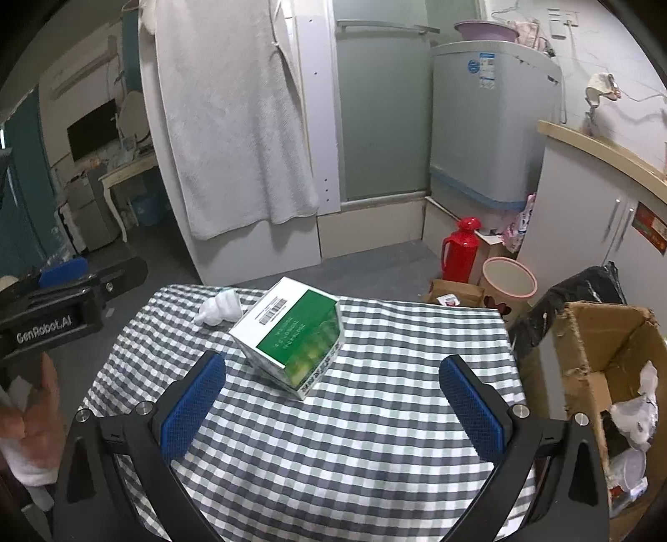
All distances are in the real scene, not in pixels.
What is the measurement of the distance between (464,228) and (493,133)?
371mm

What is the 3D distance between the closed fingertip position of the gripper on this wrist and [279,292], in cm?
15.0

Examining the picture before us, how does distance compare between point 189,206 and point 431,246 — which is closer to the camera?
point 189,206

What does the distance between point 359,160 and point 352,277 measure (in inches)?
21.13

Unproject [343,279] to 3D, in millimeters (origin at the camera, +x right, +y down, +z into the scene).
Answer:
(44, -4, 1184)

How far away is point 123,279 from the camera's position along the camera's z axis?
0.11 meters

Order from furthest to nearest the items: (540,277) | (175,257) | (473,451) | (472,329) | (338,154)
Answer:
(175,257) → (338,154) → (540,277) → (472,329) → (473,451)

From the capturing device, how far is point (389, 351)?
0.28m

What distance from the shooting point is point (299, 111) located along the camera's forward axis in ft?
2.66

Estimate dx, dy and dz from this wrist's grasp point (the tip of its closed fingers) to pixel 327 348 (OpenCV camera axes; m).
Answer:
(-0.007, 0.034, 0.129)

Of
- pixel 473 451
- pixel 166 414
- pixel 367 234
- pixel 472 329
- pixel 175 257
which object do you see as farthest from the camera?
pixel 175 257

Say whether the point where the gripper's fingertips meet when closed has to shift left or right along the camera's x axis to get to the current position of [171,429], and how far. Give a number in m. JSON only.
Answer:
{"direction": "left", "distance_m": 0.052}

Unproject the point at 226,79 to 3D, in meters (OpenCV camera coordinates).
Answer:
(-0.371, -0.694, 0.636)

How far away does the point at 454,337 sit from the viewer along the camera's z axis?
11.16 inches

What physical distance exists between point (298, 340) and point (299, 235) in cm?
97.8

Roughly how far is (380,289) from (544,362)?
0.92 meters

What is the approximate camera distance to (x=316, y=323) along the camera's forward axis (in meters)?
0.23

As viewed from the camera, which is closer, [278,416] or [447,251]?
[278,416]

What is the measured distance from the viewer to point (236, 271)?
1.18 m

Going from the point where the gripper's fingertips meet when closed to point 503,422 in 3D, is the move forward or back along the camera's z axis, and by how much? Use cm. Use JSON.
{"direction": "back", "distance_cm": 7.0}

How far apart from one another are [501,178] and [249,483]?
40.32 inches

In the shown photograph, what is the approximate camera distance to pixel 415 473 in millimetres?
175

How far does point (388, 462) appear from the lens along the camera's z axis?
188 millimetres

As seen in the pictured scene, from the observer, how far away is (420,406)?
22.7 centimetres

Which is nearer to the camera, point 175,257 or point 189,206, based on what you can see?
point 189,206

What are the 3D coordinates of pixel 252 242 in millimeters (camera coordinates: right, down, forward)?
(-361, -166, 1101)

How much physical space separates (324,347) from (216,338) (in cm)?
16.5
